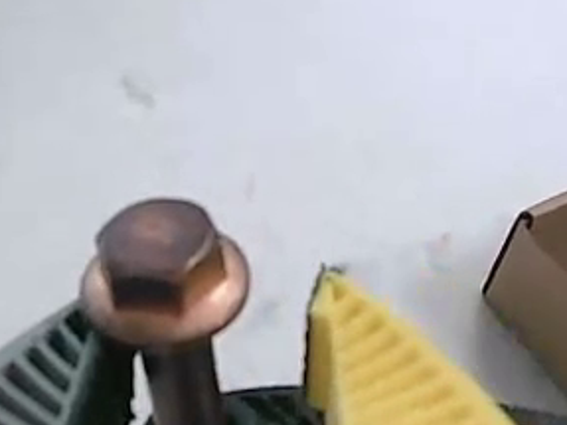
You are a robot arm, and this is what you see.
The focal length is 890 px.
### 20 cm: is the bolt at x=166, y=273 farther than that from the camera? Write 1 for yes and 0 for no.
0

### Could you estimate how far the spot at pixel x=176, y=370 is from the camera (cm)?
Around 11.9 cm.

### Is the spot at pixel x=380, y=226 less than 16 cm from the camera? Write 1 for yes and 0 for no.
0

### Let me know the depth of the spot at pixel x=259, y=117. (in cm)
The camera is 39.6 cm from the spot at pixel x=259, y=117.

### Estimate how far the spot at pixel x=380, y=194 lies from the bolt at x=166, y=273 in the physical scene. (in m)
My estimate is 0.272 m.

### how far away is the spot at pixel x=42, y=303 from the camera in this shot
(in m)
Roughly 0.327 m.

